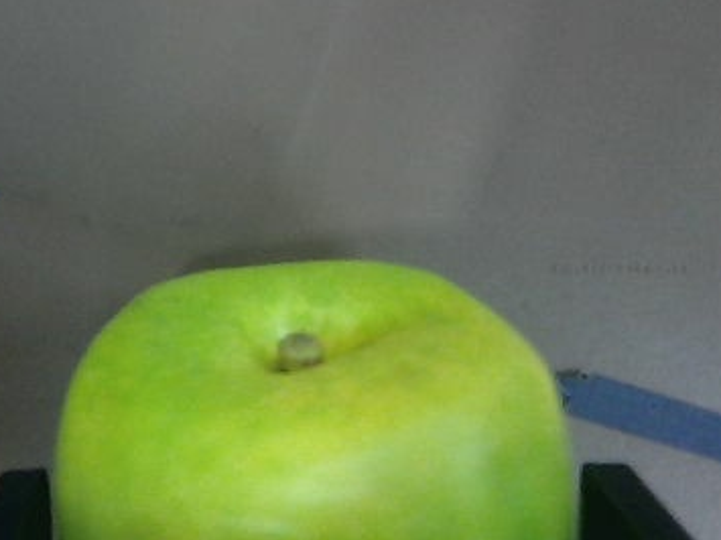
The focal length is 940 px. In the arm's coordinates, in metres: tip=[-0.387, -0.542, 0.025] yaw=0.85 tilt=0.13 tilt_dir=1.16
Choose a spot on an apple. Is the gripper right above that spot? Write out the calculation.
Apple: pixel (313, 459)
Spot straight below the gripper: (310, 493)
Offset right in the picture: about -0.006 m
Offset up in the picture: about 0.019 m
Picture right, in the arm's axes = (cos(yaw), sin(yaw)) = (cos(0.85), sin(0.85)) = (0.660, 0.751)
Picture up, in the arm's axes = (-sin(yaw), cos(yaw)) = (-0.751, 0.660)
Move = offset right * picture right + offset up * picture up = -0.006 * (0.660, 0.751) + 0.019 * (-0.751, 0.660) = (-0.018, 0.008) m
Target = tip + move = (-0.387, -0.542) + (-0.018, 0.008) = (-0.405, -0.534) m
Length of the move = sqrt((-0.018)^2 + 0.008^2) = 0.01970 m
Lined up (within 0.02 m)? 0.01970 < 0.02, so yes
